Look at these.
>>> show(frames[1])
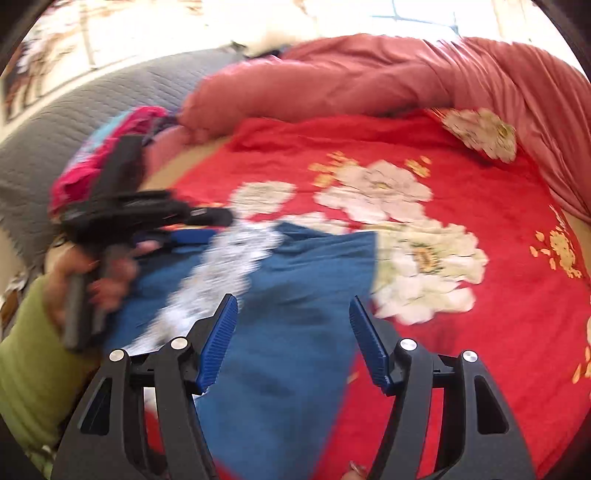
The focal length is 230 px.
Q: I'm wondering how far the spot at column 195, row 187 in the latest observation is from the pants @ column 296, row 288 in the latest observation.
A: 35.2 cm.
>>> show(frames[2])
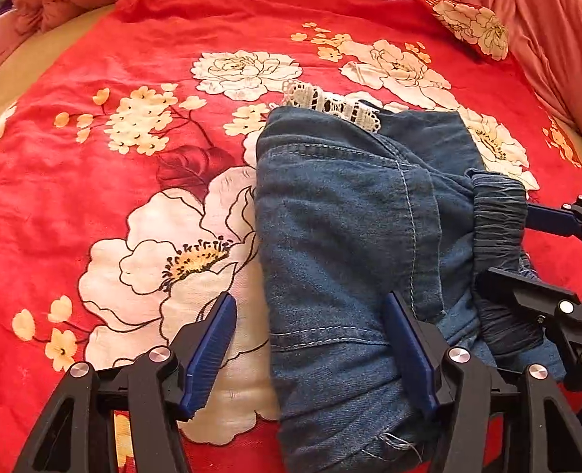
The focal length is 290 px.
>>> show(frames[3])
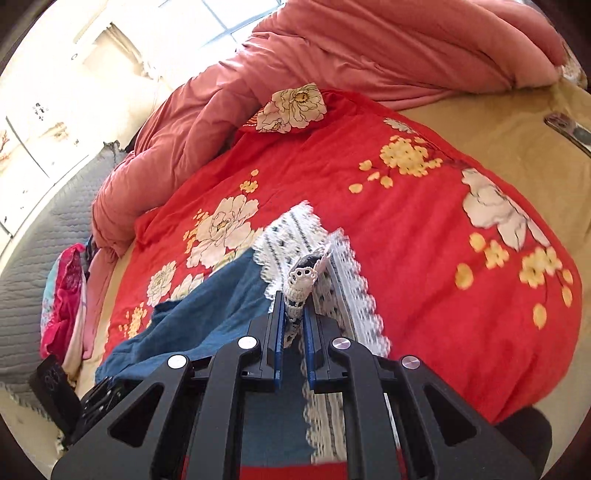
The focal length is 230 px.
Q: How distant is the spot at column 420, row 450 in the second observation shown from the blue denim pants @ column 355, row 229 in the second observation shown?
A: 9.2 cm.
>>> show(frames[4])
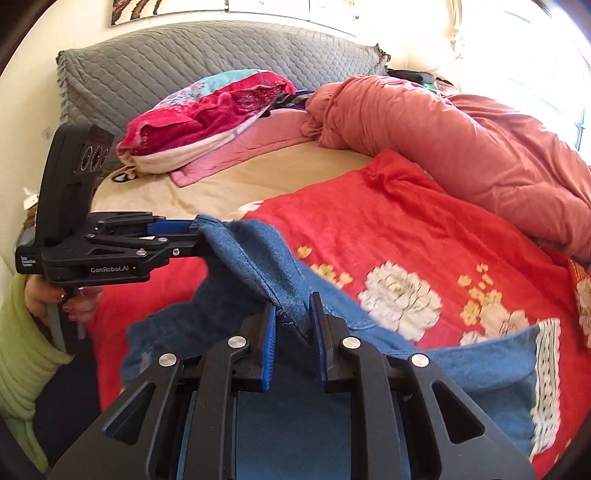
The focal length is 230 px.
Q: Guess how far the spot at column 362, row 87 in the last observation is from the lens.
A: 53.2 cm.
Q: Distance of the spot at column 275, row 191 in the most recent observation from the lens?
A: 49.3 cm.
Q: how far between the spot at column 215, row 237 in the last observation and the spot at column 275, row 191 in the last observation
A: 35.4 cm.
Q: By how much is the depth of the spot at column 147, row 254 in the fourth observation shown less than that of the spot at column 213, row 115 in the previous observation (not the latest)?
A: 33.5 cm.
